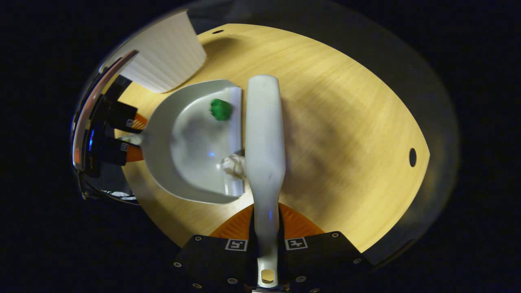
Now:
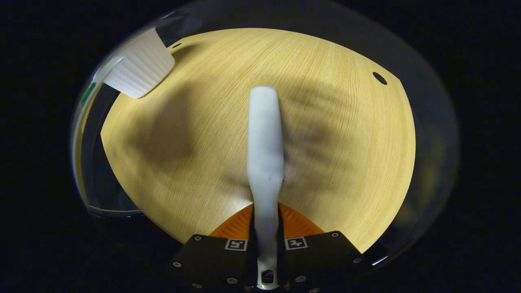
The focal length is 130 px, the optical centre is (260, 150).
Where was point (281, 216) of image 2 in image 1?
on the gripper
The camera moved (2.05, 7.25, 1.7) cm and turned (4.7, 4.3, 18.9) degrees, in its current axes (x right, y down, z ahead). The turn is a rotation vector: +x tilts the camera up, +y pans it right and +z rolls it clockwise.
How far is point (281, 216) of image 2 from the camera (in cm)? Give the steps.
Same point in image 1: it moves with the camera, so can't triangulate
Estimated depth ≈ 10.4 cm
